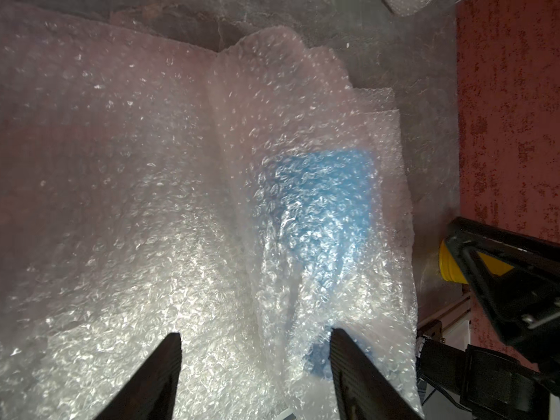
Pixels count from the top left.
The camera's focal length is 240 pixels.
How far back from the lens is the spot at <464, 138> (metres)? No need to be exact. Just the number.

0.67

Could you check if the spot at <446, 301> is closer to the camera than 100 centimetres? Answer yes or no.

yes

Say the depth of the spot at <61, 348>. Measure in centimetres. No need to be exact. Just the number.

12

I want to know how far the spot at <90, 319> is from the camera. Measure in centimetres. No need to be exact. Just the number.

14

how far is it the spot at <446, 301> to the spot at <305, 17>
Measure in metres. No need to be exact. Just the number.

0.60

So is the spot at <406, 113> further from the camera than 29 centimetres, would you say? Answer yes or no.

yes

